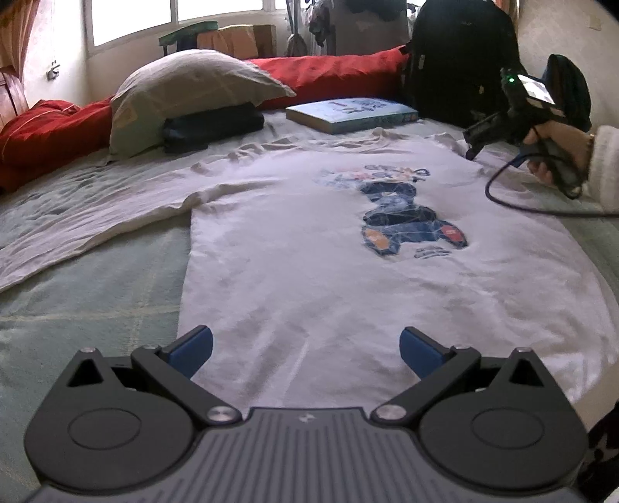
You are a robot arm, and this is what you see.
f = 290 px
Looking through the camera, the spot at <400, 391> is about 5 inches away.
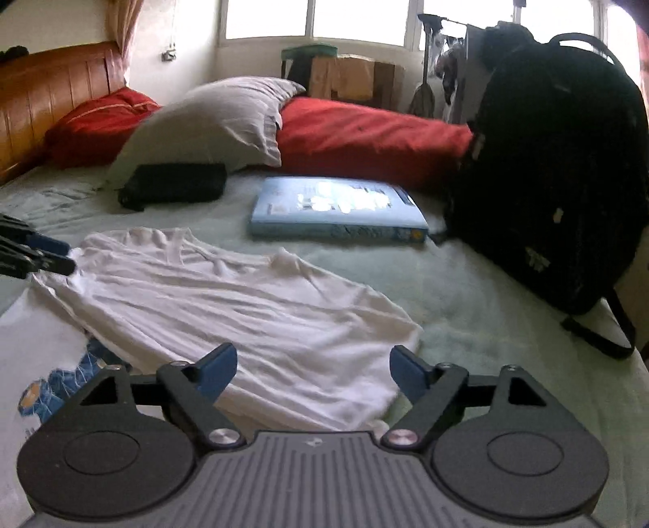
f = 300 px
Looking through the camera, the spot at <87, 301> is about 10 inches away.
